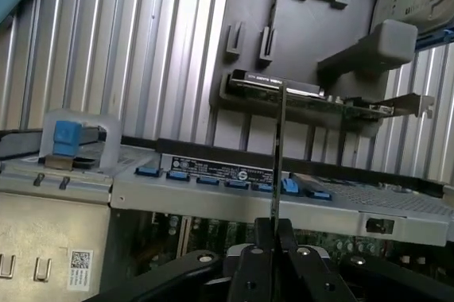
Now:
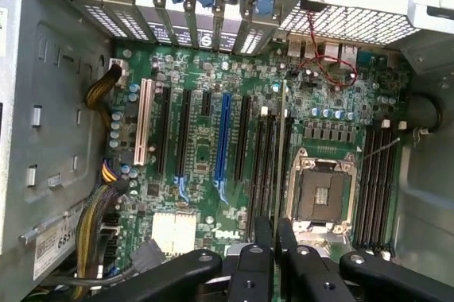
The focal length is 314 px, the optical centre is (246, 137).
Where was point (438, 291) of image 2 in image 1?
on the gripper
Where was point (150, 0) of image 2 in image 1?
hidden
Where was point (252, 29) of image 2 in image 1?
hidden
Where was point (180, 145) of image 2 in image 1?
hidden
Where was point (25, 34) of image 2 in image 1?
[105, 263]
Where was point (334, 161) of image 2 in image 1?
hidden
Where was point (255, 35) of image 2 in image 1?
hidden
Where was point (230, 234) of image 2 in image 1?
out of view
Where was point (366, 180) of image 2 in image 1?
out of view
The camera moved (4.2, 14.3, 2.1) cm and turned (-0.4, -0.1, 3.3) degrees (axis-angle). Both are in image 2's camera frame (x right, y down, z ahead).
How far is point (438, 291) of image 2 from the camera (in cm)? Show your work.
Match in image 1: it moves with the camera, so can't triangulate
Estimated depth ≈ 8.2 cm
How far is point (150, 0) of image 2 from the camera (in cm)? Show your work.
Match in image 1: hidden, so can't triangulate
Estimated depth ≈ 21.7 cm
